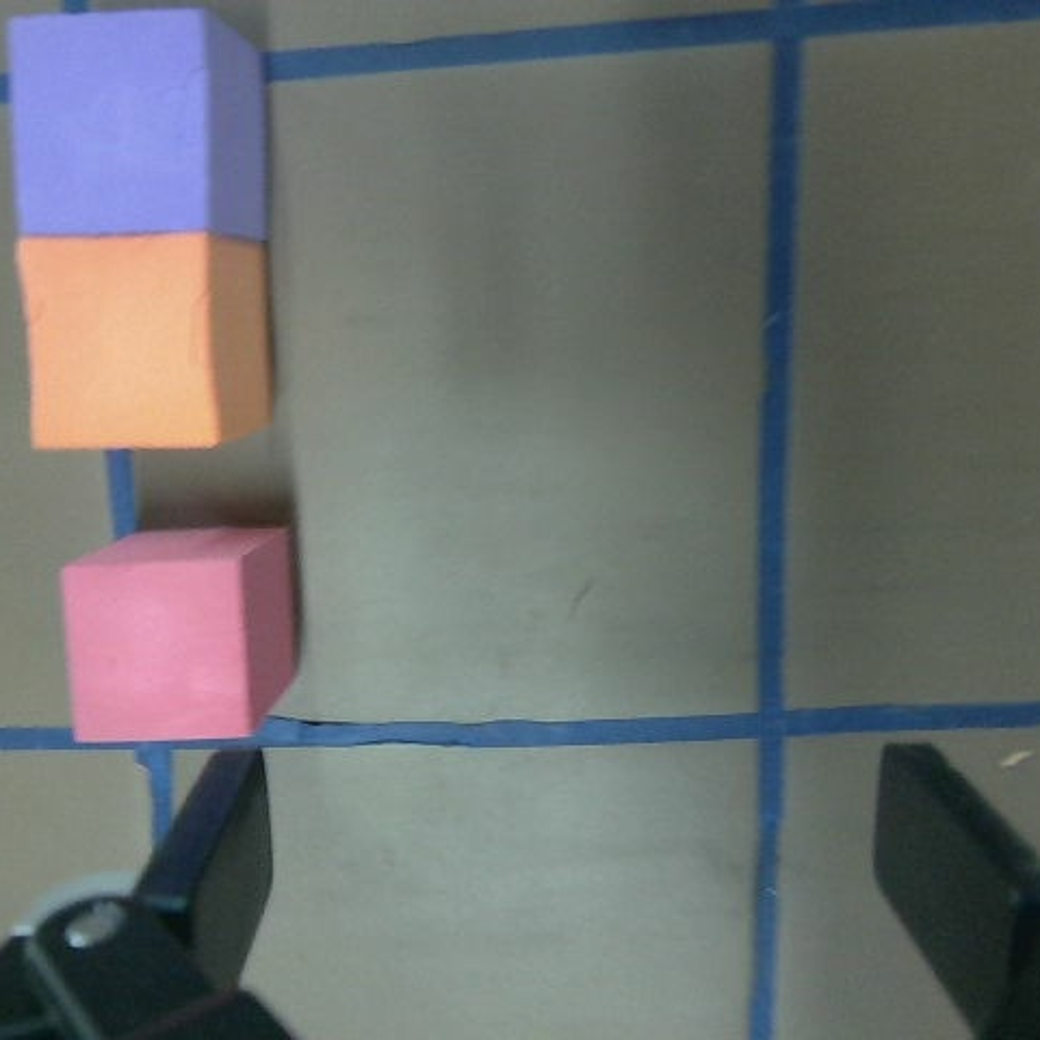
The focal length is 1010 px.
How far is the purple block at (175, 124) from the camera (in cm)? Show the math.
Physical size ≈ 7.5 cm
Endpoints: (13, 128), (264, 123)
Size in the image = √((264 − 13)² + (128 − 123)²) = 251 px
Depth = focal length × physical size / size in the image = 1010 × 7.5 / 251 = 30.2 cm
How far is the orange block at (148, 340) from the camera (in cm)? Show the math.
Physical size ≈ 7.4 cm
Endpoints: (29, 344), (267, 338)
Size in the image = √((267 − 29)² + (344 − 338)²) = 238 px
Depth = focal length × physical size / size in the image = 1010 × 7.4 / 238 = 31.4 cm
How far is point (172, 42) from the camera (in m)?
0.280
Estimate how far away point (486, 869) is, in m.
0.390
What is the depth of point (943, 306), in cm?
33.9
